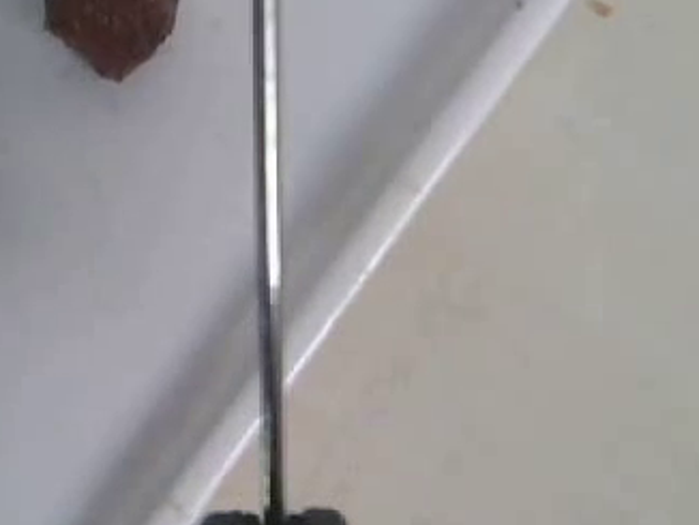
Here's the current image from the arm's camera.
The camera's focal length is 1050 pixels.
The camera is 183 mm above the table.
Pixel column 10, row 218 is 0 mm above the table.
